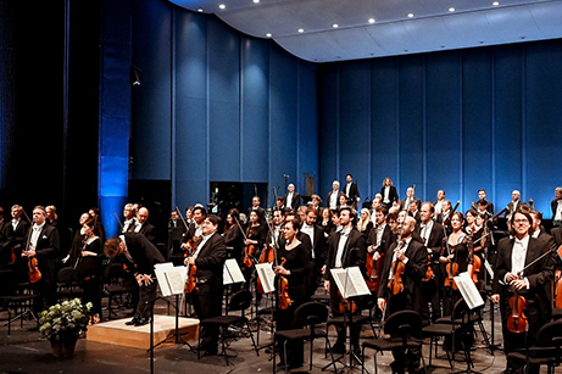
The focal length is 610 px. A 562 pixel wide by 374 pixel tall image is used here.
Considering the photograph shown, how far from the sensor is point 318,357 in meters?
7.32

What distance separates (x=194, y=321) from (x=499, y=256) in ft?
14.0

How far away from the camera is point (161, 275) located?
6.52 m

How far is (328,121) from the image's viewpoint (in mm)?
21762

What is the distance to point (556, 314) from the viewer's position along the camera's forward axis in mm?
6119

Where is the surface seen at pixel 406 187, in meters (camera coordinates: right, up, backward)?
(4.20, 0.00, -20.43)

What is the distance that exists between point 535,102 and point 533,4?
402cm

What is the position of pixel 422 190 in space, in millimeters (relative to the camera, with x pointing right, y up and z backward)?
(4683, -125, -20213)

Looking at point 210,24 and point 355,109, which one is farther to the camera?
point 355,109

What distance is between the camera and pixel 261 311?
7.71 metres

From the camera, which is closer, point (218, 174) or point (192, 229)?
point (192, 229)

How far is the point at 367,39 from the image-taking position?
61.5ft

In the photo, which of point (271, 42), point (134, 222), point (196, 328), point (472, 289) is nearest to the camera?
point (472, 289)

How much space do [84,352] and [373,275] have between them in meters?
3.77

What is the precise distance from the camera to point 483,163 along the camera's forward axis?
19.3 meters

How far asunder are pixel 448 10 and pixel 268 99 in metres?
6.14

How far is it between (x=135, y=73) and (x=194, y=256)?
336 inches

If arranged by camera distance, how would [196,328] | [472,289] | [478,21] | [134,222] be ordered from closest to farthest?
1. [472,289]
2. [196,328]
3. [134,222]
4. [478,21]

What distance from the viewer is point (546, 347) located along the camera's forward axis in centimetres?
529

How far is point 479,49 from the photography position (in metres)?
19.5

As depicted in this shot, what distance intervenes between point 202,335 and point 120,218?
22.5ft

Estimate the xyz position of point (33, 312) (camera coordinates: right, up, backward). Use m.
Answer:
(-3.85, -1.96, -9.60)

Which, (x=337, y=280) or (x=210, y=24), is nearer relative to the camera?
(x=337, y=280)
